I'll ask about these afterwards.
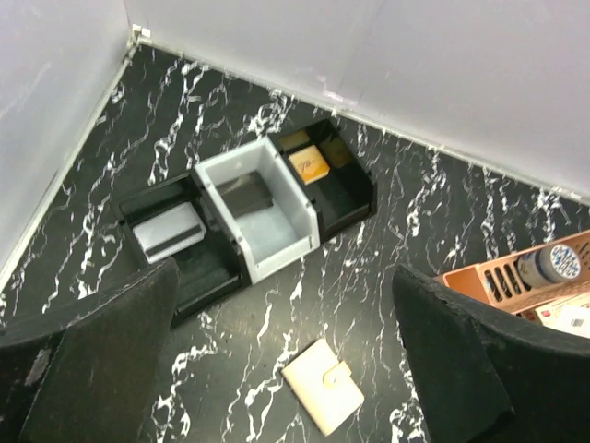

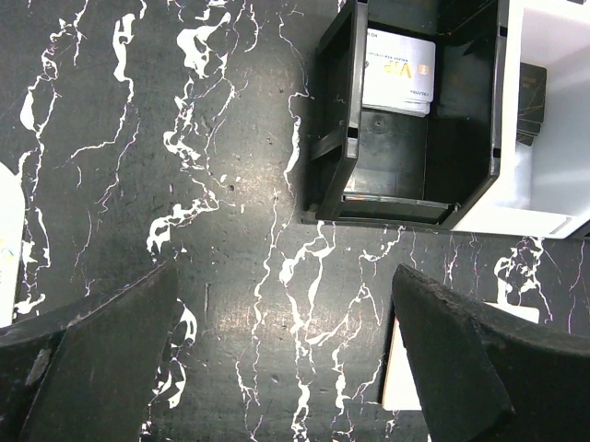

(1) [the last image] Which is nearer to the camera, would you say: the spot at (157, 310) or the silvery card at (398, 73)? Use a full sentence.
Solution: Of the spot at (157, 310) and the silvery card at (398, 73), the camera is closer to the spot at (157, 310).
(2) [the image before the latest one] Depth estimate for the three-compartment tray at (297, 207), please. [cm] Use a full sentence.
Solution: Seen from the camera, the three-compartment tray at (297, 207) lies at a depth of 54.2 centimeters.
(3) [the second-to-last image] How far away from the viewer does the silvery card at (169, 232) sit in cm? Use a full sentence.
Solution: The photo places the silvery card at (169, 232) at a depth of 53.6 centimeters.
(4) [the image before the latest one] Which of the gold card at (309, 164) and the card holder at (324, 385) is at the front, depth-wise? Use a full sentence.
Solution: In the comparison between the gold card at (309, 164) and the card holder at (324, 385), the closer to the camera is the card holder.
